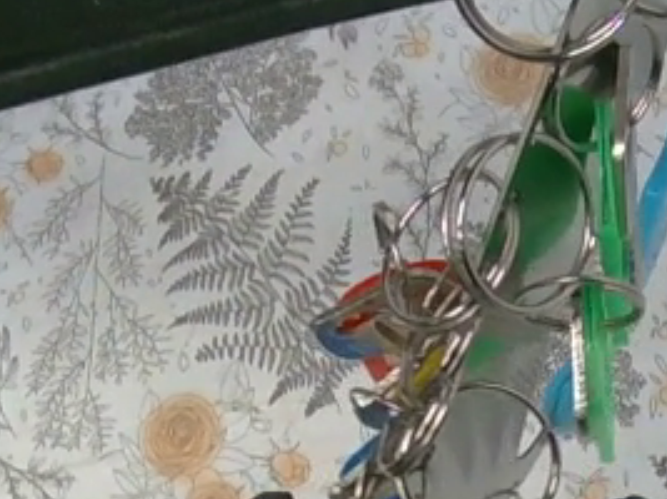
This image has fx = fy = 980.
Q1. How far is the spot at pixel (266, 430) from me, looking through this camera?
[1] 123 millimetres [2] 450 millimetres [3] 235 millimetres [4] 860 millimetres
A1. 2

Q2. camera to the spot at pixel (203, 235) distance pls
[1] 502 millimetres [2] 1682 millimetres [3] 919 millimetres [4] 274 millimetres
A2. 1

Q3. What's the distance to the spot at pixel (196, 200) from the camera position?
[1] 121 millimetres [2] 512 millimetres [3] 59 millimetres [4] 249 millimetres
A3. 2

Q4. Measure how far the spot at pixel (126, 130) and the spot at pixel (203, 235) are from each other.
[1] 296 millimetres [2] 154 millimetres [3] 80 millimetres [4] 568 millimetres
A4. 3

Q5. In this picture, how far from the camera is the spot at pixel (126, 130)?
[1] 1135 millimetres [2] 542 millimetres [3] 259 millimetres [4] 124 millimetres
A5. 2

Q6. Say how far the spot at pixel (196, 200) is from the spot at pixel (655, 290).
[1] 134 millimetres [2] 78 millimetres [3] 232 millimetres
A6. 3

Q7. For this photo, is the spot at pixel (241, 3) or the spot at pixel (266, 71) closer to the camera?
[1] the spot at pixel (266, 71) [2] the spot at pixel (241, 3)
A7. 2

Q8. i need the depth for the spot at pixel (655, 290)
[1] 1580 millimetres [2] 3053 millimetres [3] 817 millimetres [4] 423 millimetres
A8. 4

